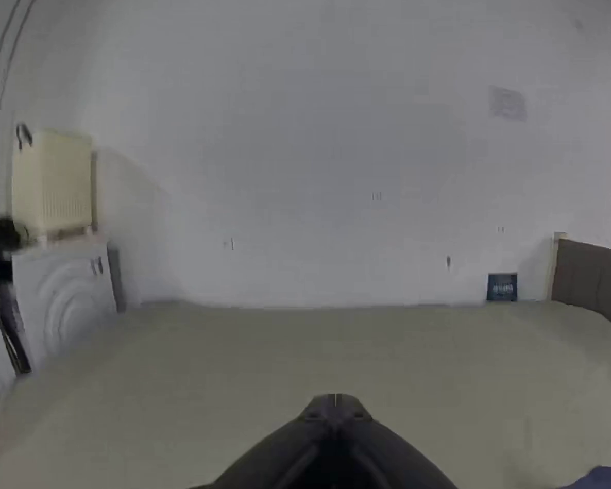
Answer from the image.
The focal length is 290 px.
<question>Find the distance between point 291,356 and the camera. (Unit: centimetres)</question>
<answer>75</answer>
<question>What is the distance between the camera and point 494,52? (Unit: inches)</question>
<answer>42</answer>
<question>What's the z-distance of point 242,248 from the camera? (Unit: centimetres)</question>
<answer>126</answer>
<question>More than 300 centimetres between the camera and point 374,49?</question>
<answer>No.</answer>
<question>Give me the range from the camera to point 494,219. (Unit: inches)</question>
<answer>46</answer>
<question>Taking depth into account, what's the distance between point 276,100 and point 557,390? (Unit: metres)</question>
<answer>1.40</answer>
